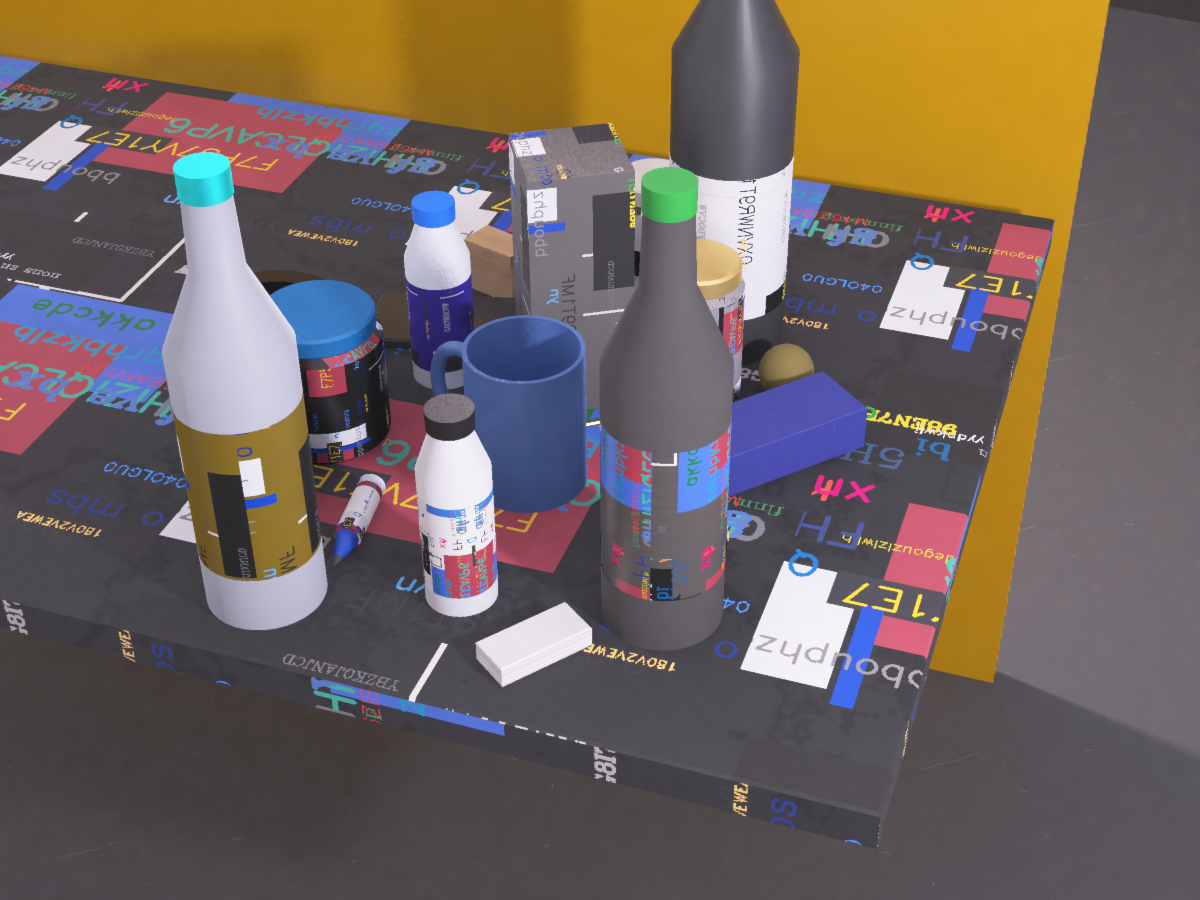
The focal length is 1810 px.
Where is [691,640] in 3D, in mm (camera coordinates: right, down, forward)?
(56, 116, 1103)

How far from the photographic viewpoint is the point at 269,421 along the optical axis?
3.393 ft

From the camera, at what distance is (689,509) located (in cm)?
103.9

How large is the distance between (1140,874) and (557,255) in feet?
2.991

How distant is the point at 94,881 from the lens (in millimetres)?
1725

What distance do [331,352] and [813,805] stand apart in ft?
1.441

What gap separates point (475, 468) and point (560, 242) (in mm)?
214

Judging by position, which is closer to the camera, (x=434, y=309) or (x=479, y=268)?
(x=434, y=309)

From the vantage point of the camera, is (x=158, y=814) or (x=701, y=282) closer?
(x=701, y=282)

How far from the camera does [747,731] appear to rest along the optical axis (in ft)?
3.436

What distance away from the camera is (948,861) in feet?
5.698

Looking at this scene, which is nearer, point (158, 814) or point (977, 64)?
point (977, 64)

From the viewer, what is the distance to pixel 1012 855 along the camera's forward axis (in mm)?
1742

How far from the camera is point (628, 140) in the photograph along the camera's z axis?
1.696 meters

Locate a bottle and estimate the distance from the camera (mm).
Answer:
(456, 510), 1077 mm

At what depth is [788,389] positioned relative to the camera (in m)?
1.264

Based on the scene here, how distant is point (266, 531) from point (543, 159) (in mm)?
319

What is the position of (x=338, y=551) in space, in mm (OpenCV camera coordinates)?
(-167, 65, 1160)
